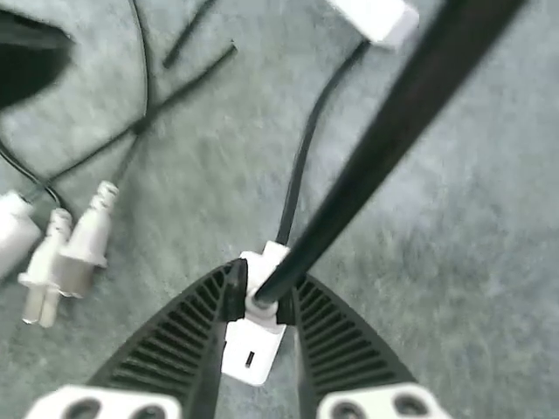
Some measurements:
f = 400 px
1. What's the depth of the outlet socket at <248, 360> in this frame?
The camera is 17.0 centimeters from the outlet socket at <248, 360>.
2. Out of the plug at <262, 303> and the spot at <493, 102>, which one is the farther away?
I think the spot at <493, 102>.
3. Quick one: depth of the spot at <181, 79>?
The spot at <181, 79> sits about 23.4 centimeters away.
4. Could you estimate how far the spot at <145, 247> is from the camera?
Its depth is about 20.0 centimeters.
